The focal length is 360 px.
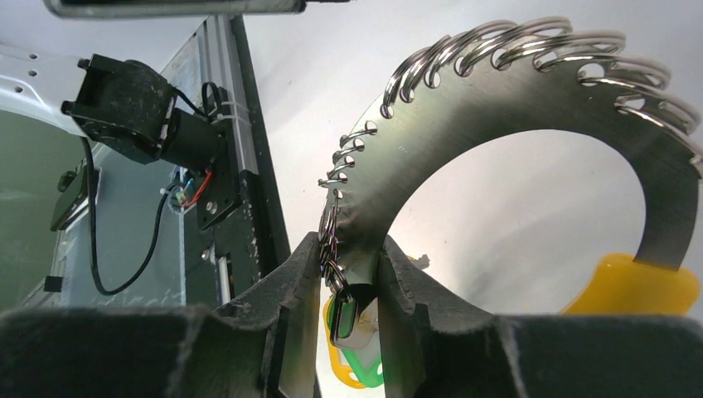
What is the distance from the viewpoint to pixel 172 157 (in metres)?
0.40

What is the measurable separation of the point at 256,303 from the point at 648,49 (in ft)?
0.83

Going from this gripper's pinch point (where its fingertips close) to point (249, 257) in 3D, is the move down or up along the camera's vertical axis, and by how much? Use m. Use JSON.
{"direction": "down", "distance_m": 0.041}

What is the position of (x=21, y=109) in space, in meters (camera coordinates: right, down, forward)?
(-0.304, -0.082, 0.322)

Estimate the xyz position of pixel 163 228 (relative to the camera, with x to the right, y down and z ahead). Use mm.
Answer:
(-257, 39, 477)

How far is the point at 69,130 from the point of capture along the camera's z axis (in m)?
0.34

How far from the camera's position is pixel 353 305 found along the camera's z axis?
0.13 m

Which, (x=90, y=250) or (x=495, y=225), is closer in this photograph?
(x=495, y=225)

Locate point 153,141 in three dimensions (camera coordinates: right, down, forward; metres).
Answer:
(-0.200, -0.058, 0.354)

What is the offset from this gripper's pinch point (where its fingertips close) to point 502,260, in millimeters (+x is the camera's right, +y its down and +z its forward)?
(92, 20, 67)

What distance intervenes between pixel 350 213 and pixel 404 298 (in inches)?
1.80

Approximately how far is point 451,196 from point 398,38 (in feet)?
0.55

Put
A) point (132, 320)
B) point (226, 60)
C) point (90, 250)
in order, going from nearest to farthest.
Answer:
point (132, 320)
point (226, 60)
point (90, 250)

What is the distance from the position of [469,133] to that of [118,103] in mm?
353

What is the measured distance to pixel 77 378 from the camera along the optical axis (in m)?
0.03

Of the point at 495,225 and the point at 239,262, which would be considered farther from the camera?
the point at 239,262

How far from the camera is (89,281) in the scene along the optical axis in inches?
22.61

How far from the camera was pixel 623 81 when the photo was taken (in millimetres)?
84

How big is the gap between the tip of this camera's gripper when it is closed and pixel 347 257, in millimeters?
22

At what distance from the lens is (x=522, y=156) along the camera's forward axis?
8.95 inches

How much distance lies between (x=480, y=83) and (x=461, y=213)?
0.534 ft

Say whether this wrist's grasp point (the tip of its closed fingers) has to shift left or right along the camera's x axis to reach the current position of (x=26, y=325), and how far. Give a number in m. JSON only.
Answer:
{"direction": "left", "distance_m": 0.029}

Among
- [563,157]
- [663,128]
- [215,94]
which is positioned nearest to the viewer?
[663,128]

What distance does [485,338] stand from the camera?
38mm

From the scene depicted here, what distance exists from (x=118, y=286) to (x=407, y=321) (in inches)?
22.36

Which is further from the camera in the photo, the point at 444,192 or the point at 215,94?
the point at 215,94

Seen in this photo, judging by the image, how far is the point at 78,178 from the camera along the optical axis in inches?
27.59
